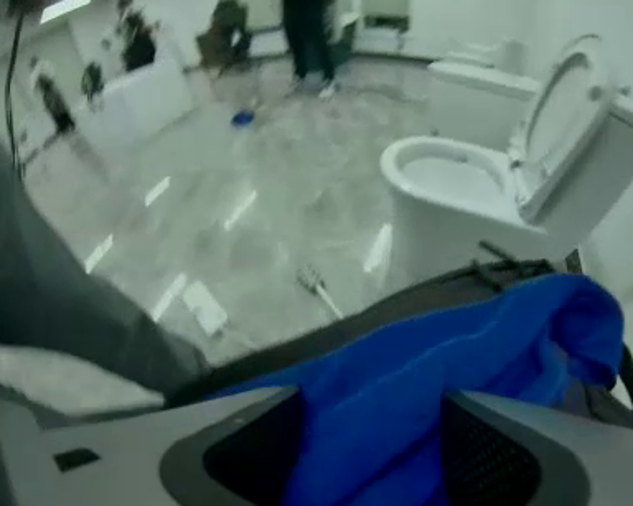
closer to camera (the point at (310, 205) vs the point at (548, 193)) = point at (548, 193)
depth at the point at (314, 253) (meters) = 1.008
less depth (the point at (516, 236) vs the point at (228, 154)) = point at (516, 236)
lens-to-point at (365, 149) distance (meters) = 1.502
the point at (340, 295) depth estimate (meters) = 0.874
